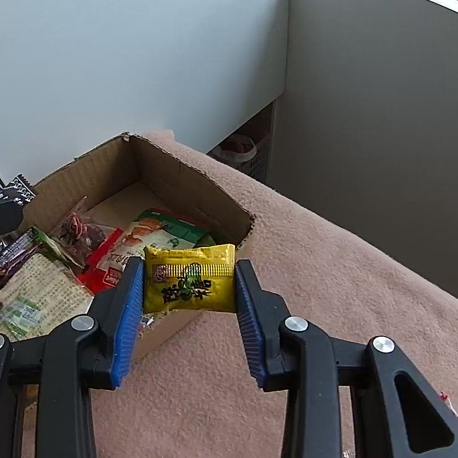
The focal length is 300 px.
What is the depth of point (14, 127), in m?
0.26
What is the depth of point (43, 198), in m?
0.26
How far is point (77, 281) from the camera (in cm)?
20.9
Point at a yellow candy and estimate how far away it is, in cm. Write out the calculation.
Pixel: (197, 277)
Edges: (189, 249), (189, 309)
Apparent size = 309 - 249 = 60 px
Physical size: about 2.4 cm
Distance from the camera = focal length * physical size / apparent size = 300 * 2.4 / 60 = 12.0 cm
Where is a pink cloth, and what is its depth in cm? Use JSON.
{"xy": [188, 435], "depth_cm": 15.2}
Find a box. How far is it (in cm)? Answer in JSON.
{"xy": [126, 176], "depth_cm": 30.9}
